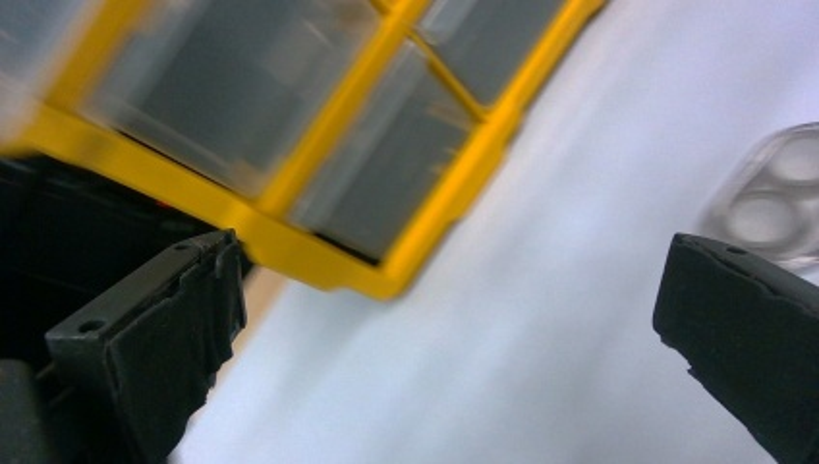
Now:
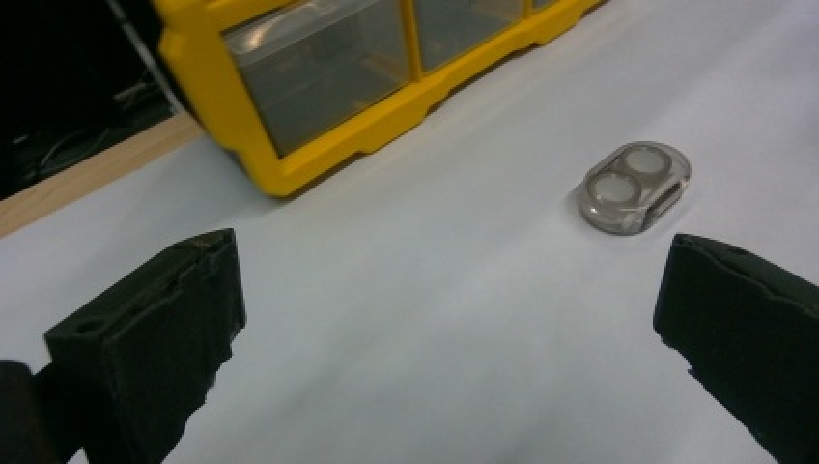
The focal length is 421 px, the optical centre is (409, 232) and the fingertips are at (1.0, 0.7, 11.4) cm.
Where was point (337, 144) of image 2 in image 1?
[429, 223]
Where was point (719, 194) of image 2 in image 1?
out of view
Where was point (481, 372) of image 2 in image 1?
out of view
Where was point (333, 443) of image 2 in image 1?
out of view
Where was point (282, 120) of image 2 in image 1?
[367, 229]
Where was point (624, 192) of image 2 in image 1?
[781, 224]
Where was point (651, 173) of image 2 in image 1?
[814, 179]
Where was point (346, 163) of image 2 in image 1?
[443, 240]
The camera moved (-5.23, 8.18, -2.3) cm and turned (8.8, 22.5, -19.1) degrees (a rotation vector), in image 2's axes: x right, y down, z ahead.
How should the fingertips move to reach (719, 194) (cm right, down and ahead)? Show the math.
Same point in image 1: out of view, so can't triangulate
Depth by eye ≈ 23.4 cm
Right of the camera ≈ 17.4 cm
Down from the camera ≈ -2.1 cm
From the fingertips = (right, down, depth) − fingertips = (17.4, -2.1, 23.4) − (1.0, 0.7, 11.4) = (16.4, -2.8, 12.0) cm
Between the fingers? no
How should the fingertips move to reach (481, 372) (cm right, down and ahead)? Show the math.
Same point in image 1: out of view, so can't triangulate
Depth by eye ≈ 18.7 cm
Right of the camera = (x − centre x) × depth / focal length = (481 − 409) × 18.7 / 421 = 3.2 cm
Down from the camera = (y − centre y) × depth / focal length = (372 − 232) × 18.7 / 421 = 6.2 cm
From the fingertips = (right, down, depth) − fingertips = (3.2, 6.2, 18.7) − (1.0, 0.7, 11.4) = (2.2, 5.5, 7.3) cm
Between the fingers? no
